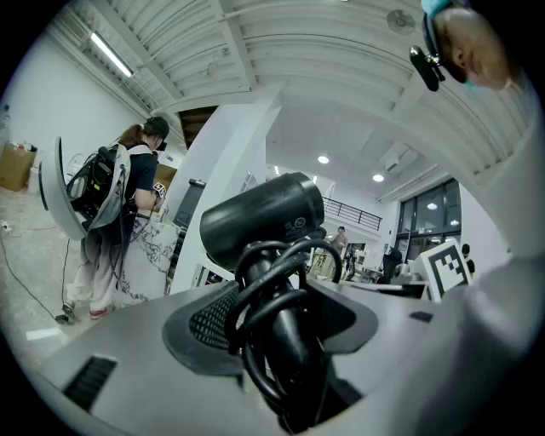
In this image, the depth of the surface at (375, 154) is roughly 398.5 cm.
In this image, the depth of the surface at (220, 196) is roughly 101.9 cm.
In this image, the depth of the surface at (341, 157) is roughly 509.5 cm.
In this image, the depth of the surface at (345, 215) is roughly 605.2 cm.
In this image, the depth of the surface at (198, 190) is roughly 148.5 cm.
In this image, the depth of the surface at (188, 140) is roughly 276.7 cm.
